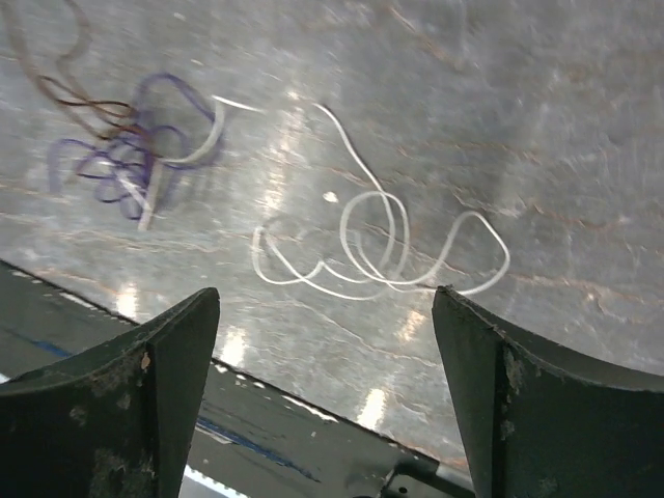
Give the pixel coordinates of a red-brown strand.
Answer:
(73, 98)

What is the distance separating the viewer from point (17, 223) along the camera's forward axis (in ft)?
1.026

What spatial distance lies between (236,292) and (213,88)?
13.2 cm

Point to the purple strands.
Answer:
(125, 166)

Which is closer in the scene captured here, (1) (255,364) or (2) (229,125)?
(2) (229,125)

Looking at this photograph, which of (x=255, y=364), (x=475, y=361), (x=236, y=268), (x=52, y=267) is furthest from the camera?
(x=52, y=267)

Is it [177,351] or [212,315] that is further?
[212,315]

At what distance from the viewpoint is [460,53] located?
0.204 meters

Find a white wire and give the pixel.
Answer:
(374, 249)

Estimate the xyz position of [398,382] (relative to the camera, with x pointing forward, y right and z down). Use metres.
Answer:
(0.272, 0.046, 0.089)

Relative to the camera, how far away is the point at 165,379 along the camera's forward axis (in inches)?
4.02

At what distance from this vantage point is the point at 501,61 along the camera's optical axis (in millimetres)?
201

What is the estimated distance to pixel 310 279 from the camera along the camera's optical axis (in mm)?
265

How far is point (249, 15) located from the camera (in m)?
0.223

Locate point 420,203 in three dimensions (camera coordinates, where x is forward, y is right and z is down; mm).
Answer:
(233, 52, -26)

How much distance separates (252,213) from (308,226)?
38 mm

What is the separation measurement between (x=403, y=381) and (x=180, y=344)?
19.4 centimetres

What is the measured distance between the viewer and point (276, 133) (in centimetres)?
24.0

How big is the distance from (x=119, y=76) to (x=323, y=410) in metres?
0.263

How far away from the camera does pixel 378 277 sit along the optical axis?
0.830ft
